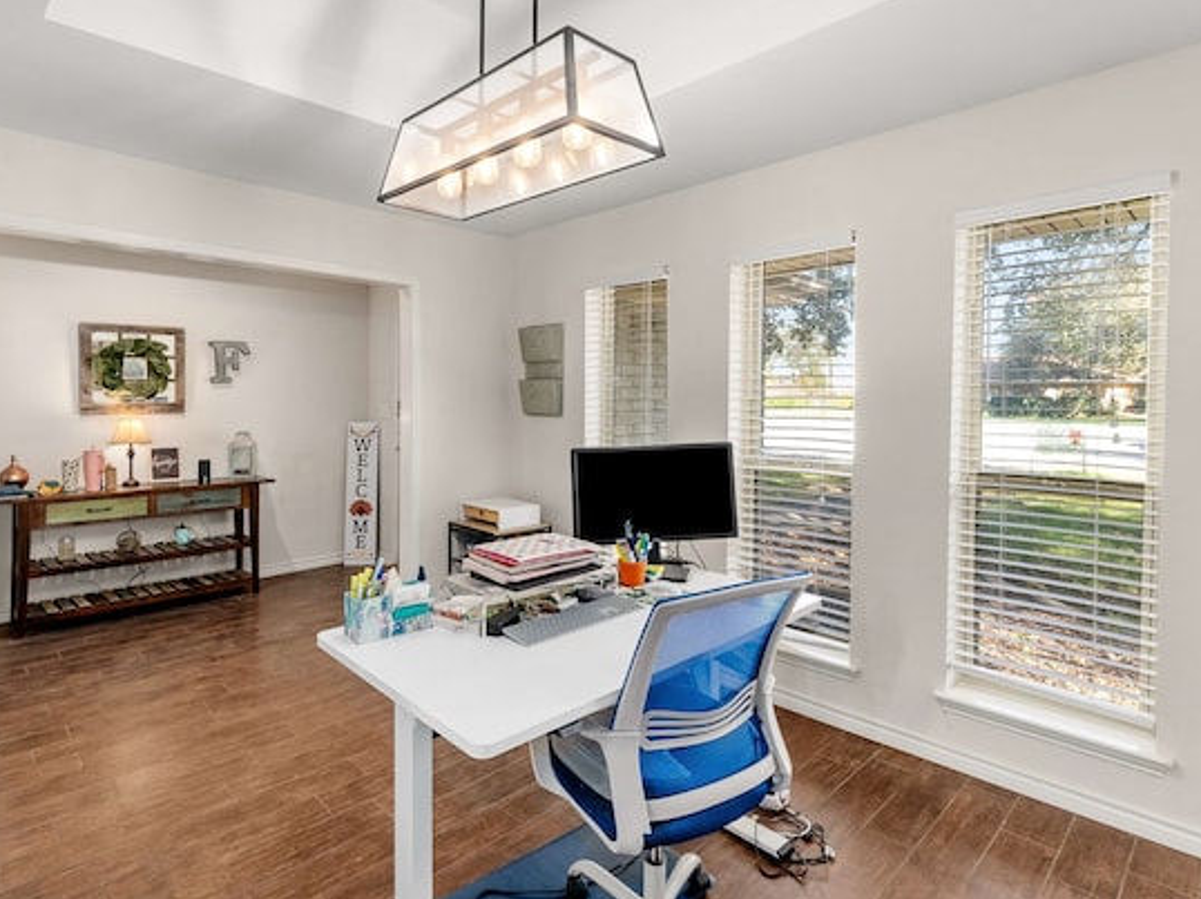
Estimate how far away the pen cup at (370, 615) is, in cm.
187.7
